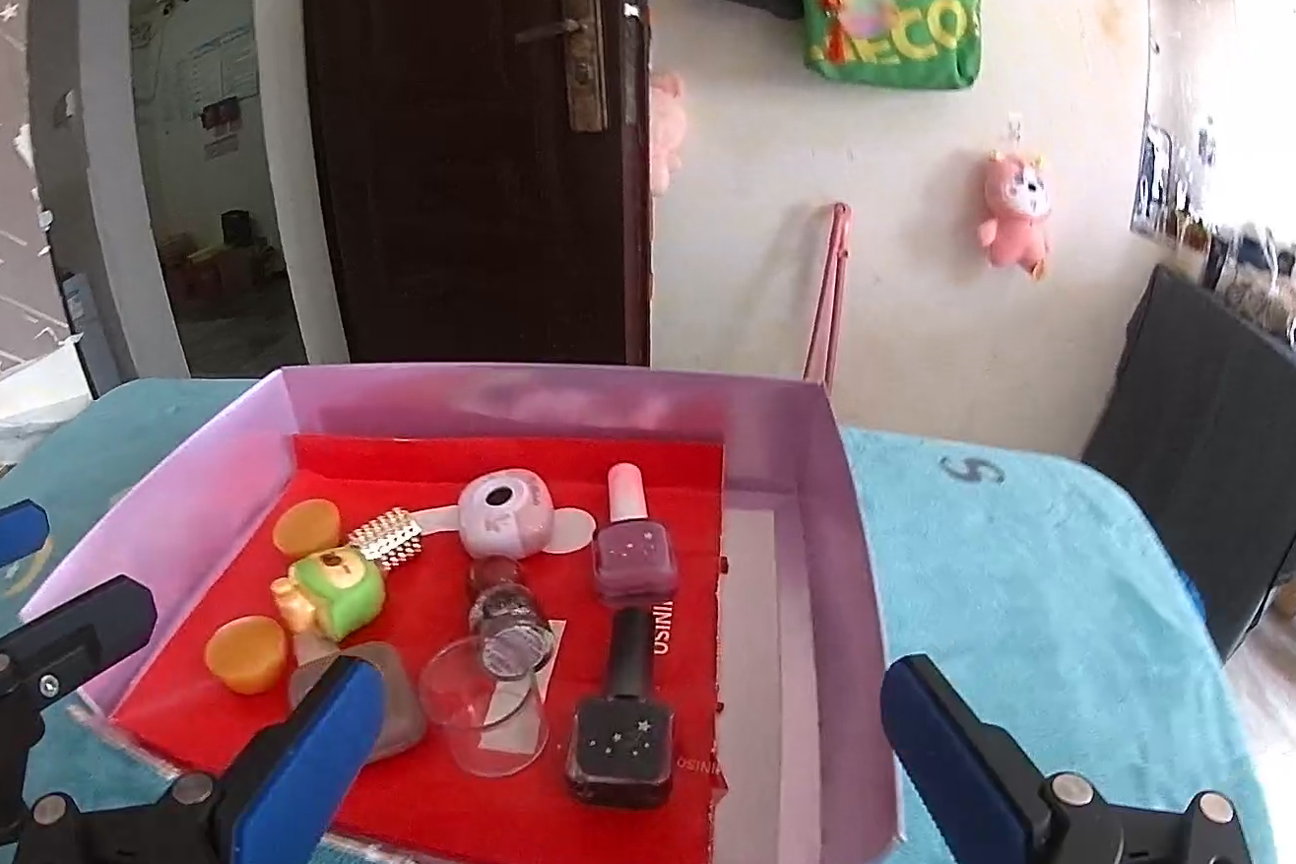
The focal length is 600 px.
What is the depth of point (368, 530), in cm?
26.0
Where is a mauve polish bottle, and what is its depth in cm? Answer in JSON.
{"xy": [636, 566], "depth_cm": 24.4}
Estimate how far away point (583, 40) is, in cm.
69.1
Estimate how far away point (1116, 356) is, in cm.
104.7
